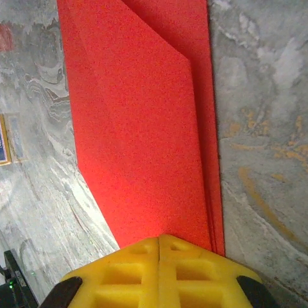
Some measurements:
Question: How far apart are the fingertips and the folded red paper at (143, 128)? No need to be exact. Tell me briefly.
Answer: Distance is 2 in.

